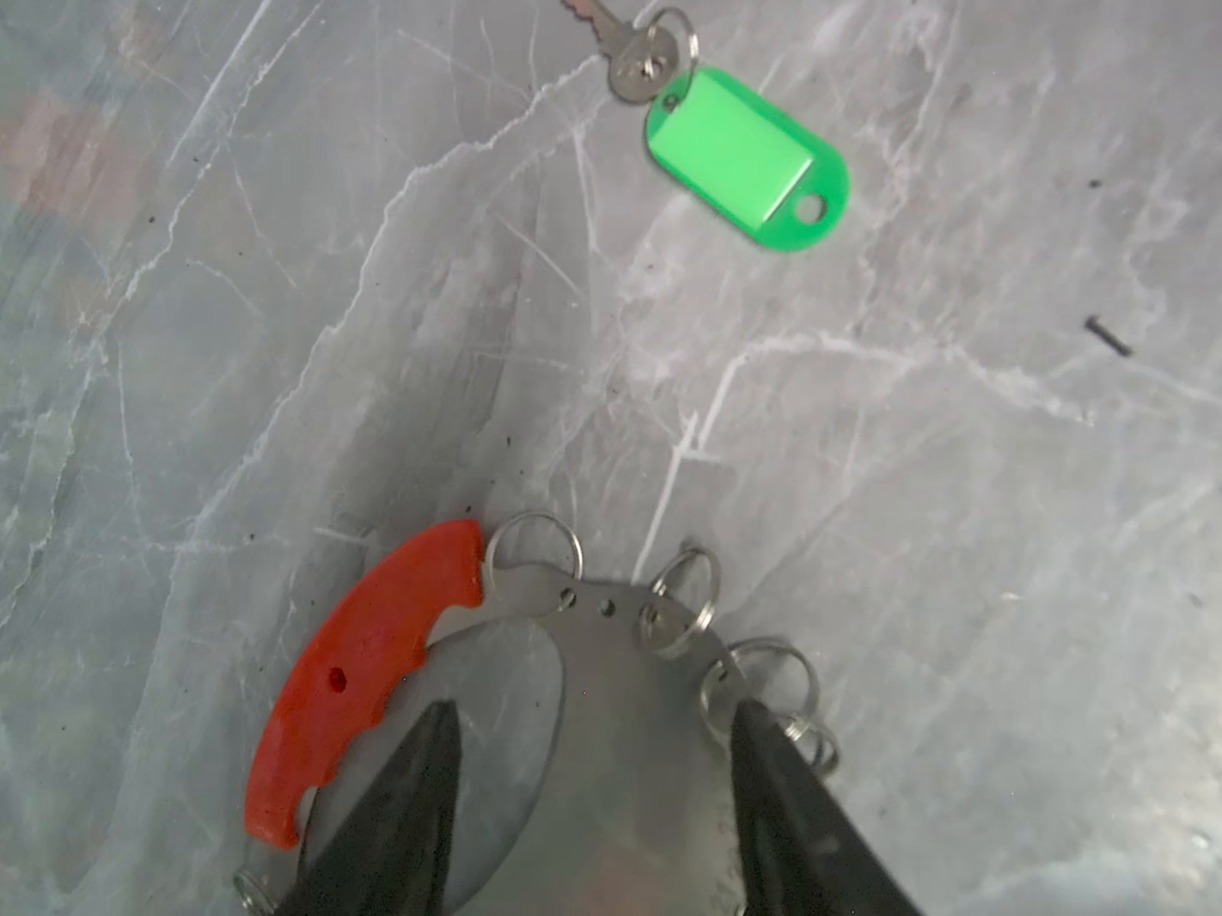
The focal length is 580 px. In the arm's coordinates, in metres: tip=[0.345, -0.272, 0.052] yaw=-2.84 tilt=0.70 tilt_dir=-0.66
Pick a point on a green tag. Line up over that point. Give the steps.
Green tag: pixel (725, 140)
Where the gripper would land: (667, 666)
Offset right in the image ~ 0.018 m
Offset up in the image ~ 0.108 m
Image right, in the arm's axes = (cos(yaw), sin(yaw)) = (cos(-2.84), sin(-2.84)) = (-0.955, -0.297)
Image up, in the arm's axes = (-sin(yaw), cos(yaw)) = (0.297, -0.955)
Move = offset right * image right + offset up * image up = 0.018 * (-0.955, -0.297) + 0.108 * (0.297, -0.955) = (0.015, -0.108) m
Goal = tip + move = (0.345, -0.272) + (0.015, -0.108) = (0.360, -0.380) m
Distance to move = sqrt(0.015**2 + (-0.108)**2) = 0.109 m
Lined up to begin with (within 0.02 m)? 0.109 >= 0.02, so no
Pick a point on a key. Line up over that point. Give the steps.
Key: pixel (639, 51)
Where the gripper would land: (667, 666)
Offset right in the image ~ -0.002 m
Offset up in the image ~ 0.132 m
Image right, in the arm's axes = (cos(yaw), sin(yaw)) = (cos(-2.84), sin(-2.84)) = (-0.955, -0.297)
Image up, in the arm's axes = (-sin(yaw), cos(yaw)) = (0.297, -0.955)
Move = offset right * image right + offset up * image up = -0.002 * (-0.955, -0.297) + 0.132 * (0.297, -0.955) = (0.041, -0.125) m
Goal = tip + move = (0.345, -0.272) + (0.041, -0.125) = (0.386, -0.397) m
Distance to move = sqrt(0.041**2 + (-0.125)**2) = 0.132 m
Lined up to begin with (within 0.02 m)? 0.132 >= 0.02, so no
